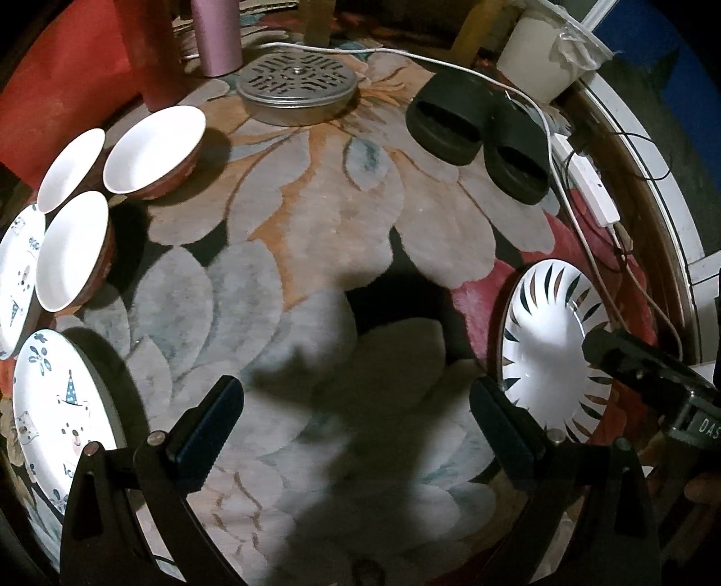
Looking at the leaf-pattern plate at pixel (548, 343) and the point at (229, 499), the one further back is the leaf-pattern plate at pixel (548, 343).
Looking at the point at (131, 203) and the point at (513, 136), the one further back is the point at (513, 136).
Looking at the point at (285, 521) and the point at (518, 259), the one further back is the point at (518, 259).
